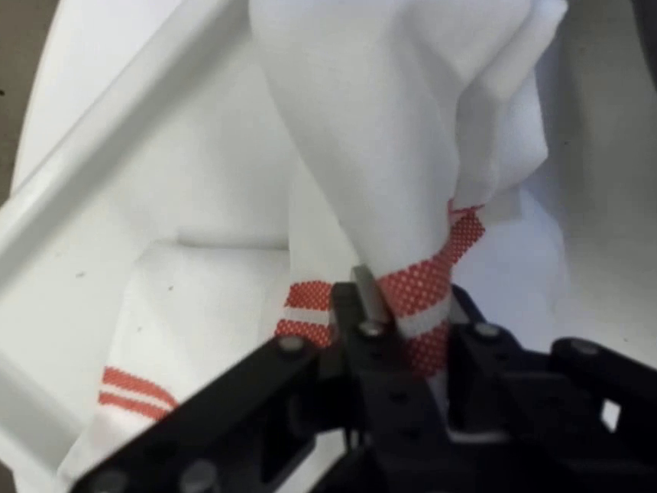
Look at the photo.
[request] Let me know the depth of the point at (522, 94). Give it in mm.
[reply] It's 170 mm away.
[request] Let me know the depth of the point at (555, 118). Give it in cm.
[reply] It's 23.2 cm away.
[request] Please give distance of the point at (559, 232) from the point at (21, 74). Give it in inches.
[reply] Roughly 39.7 in in a straight line.
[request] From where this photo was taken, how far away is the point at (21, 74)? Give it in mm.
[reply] Approximately 960 mm.
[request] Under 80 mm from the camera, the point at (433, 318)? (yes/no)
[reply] no
